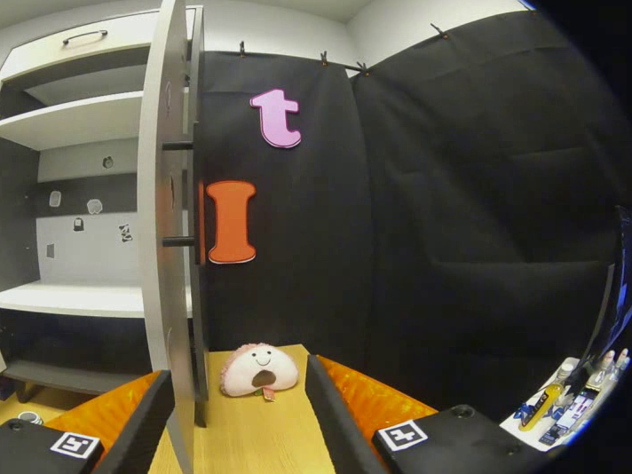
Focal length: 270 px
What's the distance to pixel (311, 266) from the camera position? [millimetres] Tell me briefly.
905 millimeters, roughly.
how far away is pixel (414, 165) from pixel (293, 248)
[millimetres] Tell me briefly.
Roughly 529 millimeters.
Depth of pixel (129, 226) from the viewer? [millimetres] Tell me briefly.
Close to 615 millimeters.
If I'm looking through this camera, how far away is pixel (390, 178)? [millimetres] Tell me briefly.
That's 899 millimeters.
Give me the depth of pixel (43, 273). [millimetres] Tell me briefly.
Estimated at 497 millimeters.
